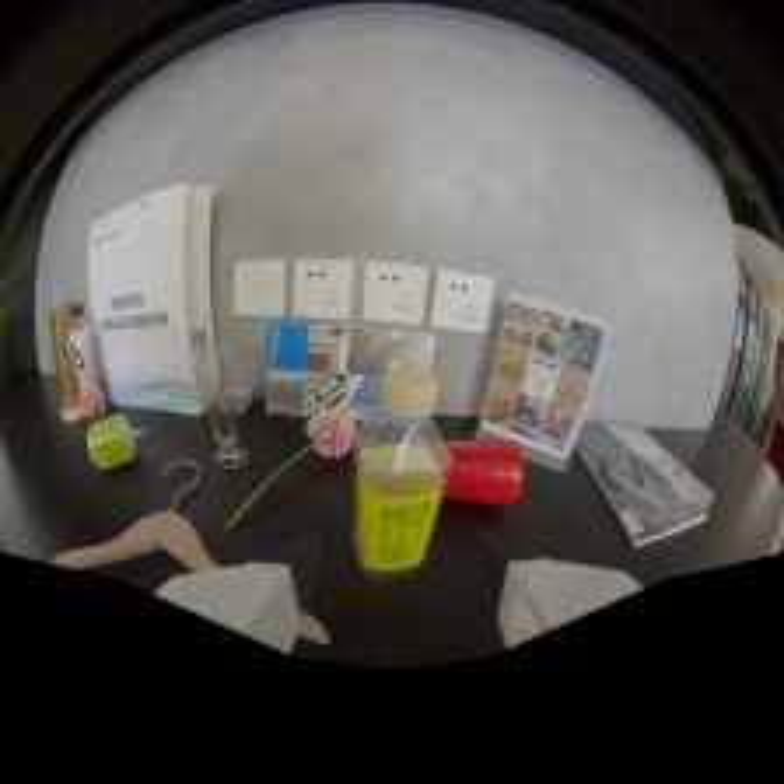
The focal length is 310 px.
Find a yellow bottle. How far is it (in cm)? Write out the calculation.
Pixel: (400, 460)
Endpoints: (358, 472), (446, 472)
Apparent size = 446 - 358 = 88 px
True size: about 5.2 cm
Distance from the camera = focal length * true size / apparent size = 310 * 5.2 / 88 = 18.3 cm
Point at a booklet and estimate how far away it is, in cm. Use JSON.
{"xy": [547, 362], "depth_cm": 36.7}
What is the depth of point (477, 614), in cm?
19.1
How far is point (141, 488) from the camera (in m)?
0.254
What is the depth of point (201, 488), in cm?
28.3
